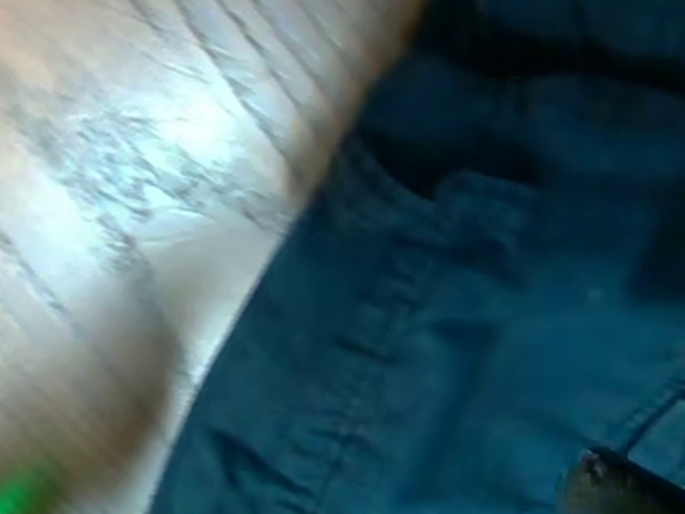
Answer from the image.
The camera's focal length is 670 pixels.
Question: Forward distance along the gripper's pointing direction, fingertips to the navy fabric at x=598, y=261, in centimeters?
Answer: Roughly 6 centimeters ahead of the tips.

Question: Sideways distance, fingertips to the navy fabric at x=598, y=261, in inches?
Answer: Roughly 3 inches to the right.

